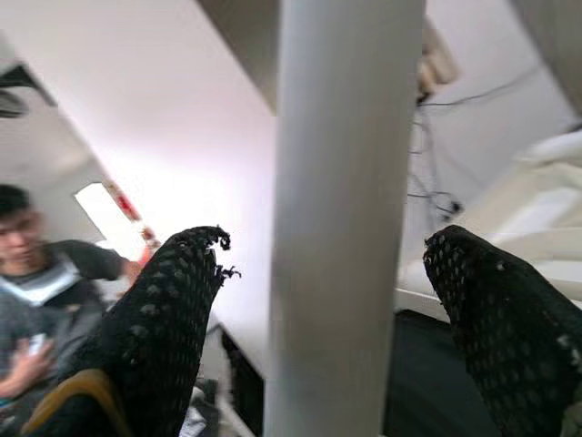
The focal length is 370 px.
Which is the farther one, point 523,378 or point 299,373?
point 299,373

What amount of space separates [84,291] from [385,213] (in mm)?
1096

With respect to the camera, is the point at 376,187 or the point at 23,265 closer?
the point at 376,187

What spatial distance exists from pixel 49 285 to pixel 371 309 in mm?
1116

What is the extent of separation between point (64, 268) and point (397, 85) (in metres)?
1.106

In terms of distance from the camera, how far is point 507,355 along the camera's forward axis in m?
0.067

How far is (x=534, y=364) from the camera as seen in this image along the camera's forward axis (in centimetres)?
6.1

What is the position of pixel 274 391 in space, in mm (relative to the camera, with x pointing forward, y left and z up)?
(92, 5, -45)

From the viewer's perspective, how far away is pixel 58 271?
0.962 m

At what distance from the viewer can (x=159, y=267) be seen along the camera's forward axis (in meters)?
0.074

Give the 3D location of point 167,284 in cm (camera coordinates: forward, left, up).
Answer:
(7.0, 2.4, -1.4)

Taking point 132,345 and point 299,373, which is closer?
point 132,345

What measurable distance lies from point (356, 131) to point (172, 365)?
57mm

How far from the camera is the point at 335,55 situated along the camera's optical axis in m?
0.074

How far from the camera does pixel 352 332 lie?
8.3cm

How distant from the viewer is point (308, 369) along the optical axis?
0.086 meters

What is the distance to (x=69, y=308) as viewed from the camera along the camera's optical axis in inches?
38.26

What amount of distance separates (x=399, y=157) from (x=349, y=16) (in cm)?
3.1

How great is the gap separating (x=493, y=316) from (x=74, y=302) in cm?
112.6

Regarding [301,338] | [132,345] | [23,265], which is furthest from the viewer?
[23,265]

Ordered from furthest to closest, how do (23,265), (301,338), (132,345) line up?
(23,265) > (301,338) > (132,345)

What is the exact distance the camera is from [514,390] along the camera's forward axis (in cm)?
6.5

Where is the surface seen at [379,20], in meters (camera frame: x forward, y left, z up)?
(0.073, -0.017, 0.038)
